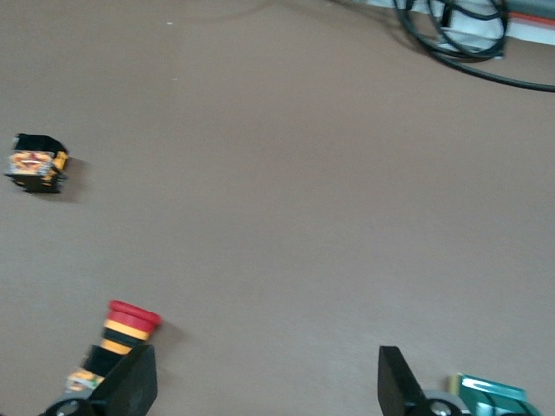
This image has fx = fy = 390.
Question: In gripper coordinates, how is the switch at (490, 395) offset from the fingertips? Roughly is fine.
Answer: Right by 13 centimeters, then down by 5 centimeters, then forward by 8 centimeters.

